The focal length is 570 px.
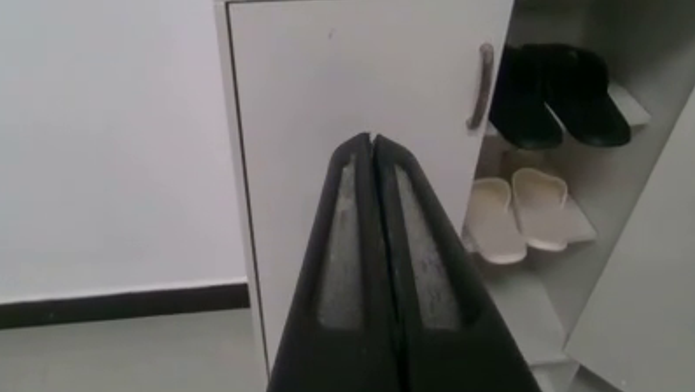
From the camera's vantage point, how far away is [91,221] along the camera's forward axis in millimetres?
1029

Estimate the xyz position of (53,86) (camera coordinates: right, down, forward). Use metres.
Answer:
(-0.447, -0.166, 0.845)

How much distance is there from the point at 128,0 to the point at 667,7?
0.709m

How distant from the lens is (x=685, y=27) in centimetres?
69.4

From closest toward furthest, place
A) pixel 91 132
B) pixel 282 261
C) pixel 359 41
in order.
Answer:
pixel 359 41
pixel 282 261
pixel 91 132

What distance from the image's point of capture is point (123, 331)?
1.177 metres

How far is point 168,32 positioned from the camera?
817 mm

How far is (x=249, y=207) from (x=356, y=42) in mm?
213

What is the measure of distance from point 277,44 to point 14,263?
0.838 meters

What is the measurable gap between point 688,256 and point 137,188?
85.9 centimetres

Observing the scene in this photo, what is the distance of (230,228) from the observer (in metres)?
1.093

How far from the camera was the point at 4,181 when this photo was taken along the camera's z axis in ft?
3.093

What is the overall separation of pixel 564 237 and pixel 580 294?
0.148m

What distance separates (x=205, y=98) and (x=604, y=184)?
2.085 ft

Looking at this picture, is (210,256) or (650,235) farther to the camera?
(210,256)

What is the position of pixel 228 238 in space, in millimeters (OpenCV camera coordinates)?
(-233, 84, 1107)

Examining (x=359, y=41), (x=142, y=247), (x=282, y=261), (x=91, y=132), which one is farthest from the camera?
(x=142, y=247)

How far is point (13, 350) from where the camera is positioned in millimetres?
1138

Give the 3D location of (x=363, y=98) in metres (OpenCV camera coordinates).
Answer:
(0.015, -0.097, 0.574)

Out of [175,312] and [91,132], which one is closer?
[91,132]

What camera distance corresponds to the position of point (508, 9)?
1.767 feet

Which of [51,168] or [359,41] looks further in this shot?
[51,168]

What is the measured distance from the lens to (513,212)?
3.085 ft
